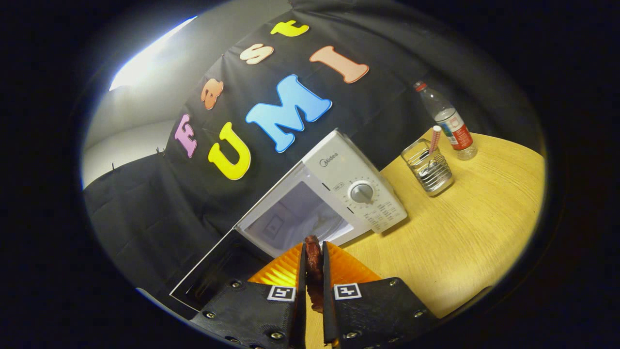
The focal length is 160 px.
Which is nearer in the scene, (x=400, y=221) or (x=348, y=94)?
(x=400, y=221)

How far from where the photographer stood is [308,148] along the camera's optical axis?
2.297ft

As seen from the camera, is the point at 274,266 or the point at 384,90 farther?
the point at 384,90

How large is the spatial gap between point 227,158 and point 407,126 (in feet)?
3.105

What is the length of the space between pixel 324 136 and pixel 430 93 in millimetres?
505

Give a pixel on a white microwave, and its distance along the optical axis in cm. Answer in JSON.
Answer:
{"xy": [339, 189], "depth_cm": 26.3}

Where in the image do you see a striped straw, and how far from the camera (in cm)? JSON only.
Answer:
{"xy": [435, 138], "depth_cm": 19.2}

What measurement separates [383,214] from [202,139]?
1106 millimetres

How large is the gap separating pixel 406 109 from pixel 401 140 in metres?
0.164

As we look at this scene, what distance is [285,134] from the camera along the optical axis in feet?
2.306

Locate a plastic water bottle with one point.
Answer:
(448, 121)

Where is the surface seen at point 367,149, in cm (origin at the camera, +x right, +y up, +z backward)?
(22.2, 15.5, -63.9)

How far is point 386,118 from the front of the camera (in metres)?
0.578

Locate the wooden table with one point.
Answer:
[465, 232]

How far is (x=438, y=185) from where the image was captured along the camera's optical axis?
0.254 meters

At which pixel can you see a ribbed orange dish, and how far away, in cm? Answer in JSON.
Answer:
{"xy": [348, 269], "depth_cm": 9.2}

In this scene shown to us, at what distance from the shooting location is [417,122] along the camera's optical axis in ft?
1.793

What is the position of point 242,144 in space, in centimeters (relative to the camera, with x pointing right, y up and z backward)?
(-39.1, 22.1, -76.8)

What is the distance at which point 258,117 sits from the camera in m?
0.702

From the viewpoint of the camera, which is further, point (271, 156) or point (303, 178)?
point (271, 156)

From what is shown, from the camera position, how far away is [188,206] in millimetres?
903

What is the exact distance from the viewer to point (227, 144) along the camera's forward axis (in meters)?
0.787
